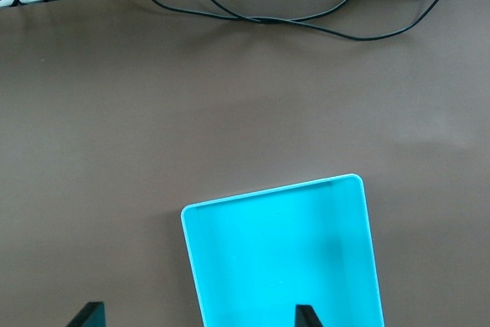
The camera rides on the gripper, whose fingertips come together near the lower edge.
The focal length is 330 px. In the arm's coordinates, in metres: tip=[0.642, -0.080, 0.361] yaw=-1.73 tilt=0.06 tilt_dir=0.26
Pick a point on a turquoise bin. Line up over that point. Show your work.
Turquoise bin: at (275, 250)
Where the gripper would land: (220, 217)
Error right in the image ≈ 0.087 m
Error up in the image ≈ -0.055 m
Image right, in the arm's axes = (cos(yaw), sin(yaw)) = (cos(-1.73), sin(-1.73)) = (-0.159, -0.987)
Image up, in the arm's axes = (-sin(yaw), cos(yaw)) = (0.987, -0.159)
Move = error right * image right + error up * image up = 0.087 * (-0.159, -0.987) + (-0.055) * (0.987, -0.159) = (-0.068, -0.077) m
Target = tip + move = (0.642, -0.080) + (-0.068, -0.077) = (0.574, -0.157) m
Distance to move = sqrt((-0.068)^2 + (-0.077)^2) = 0.103 m
Lined up before the move (within 0.02 m)? 0.103 >= 0.02, so no
